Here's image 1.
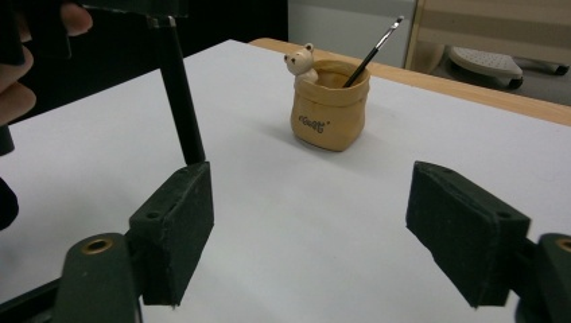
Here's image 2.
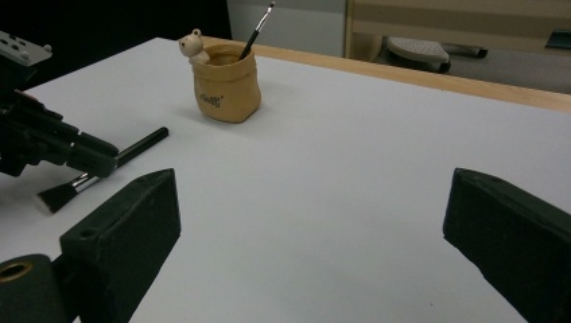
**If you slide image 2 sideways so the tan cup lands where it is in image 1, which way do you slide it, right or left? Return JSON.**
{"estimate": "right"}

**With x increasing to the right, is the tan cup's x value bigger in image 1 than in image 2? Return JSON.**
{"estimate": "yes"}

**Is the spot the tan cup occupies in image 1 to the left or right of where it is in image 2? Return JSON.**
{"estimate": "right"}

